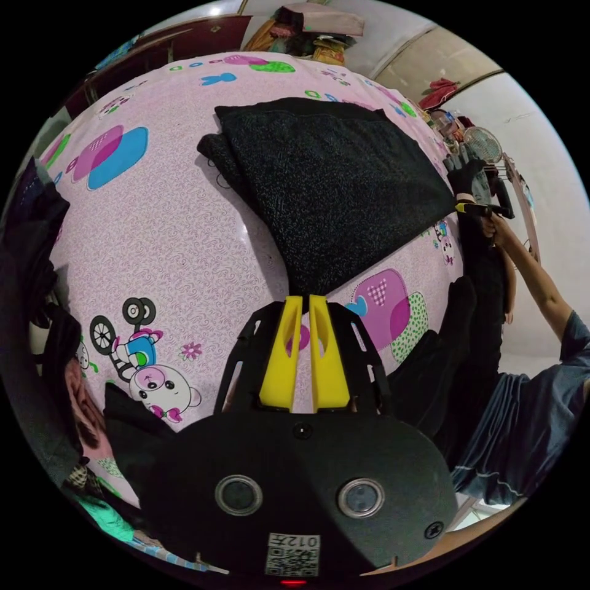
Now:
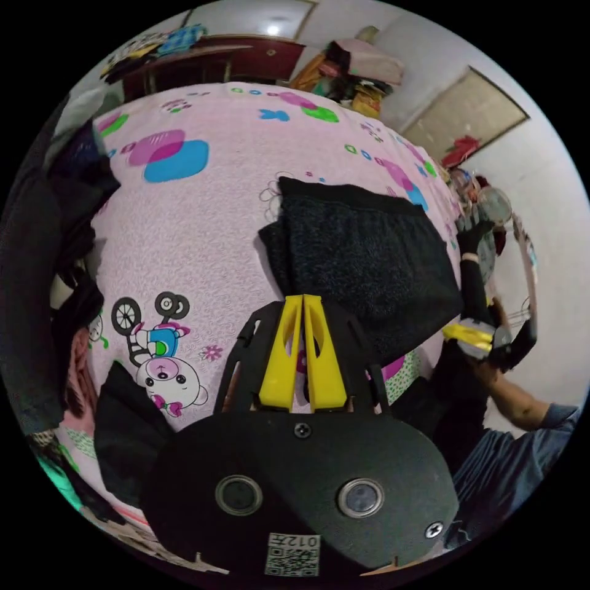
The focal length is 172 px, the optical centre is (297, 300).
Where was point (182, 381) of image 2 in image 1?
[172, 386]
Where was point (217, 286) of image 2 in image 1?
[178, 276]
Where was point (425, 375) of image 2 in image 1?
[434, 327]
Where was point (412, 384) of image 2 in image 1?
[420, 340]
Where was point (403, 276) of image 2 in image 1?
[395, 221]
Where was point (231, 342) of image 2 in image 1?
[208, 336]
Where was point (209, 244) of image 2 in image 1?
[161, 232]
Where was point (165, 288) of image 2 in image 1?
[128, 295]
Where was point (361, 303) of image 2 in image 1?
[350, 260]
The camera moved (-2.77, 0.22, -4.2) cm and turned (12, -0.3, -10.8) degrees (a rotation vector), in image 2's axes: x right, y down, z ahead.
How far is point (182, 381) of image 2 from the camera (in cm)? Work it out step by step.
In image 1: (172, 386)
Lens distortion: too large to triangulate
Estimated depth ≈ 19.4 cm
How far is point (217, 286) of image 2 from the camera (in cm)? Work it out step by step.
In image 1: (178, 276)
Lens distortion: too large to triangulate
Estimated depth ≈ 23.0 cm
